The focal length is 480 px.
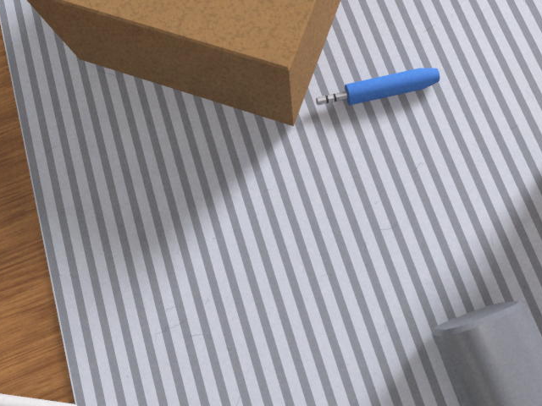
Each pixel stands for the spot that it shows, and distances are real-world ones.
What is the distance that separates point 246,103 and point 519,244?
0.421 ft

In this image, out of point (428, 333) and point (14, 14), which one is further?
point (14, 14)

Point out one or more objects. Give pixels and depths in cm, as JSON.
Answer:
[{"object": "plug", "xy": [500, 359], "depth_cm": 15.4}]

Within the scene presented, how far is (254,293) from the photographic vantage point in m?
0.198

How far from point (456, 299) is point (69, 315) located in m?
0.160

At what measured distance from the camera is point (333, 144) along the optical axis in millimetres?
211

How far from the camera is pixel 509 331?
156mm

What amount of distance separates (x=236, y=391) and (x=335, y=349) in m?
0.043

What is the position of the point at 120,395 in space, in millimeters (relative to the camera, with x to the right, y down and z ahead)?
(-60, 77, 193)

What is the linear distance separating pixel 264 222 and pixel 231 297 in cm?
3.4

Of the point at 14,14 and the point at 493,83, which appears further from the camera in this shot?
the point at 14,14

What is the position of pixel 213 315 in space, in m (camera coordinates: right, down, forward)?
(-0.024, 0.046, 0.198)

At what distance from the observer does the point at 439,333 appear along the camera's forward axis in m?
0.171

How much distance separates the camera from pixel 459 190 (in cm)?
20.2

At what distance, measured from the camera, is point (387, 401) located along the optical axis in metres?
0.185

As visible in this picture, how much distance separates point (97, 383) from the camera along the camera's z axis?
0.195 metres

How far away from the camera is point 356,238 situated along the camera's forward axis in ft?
0.658
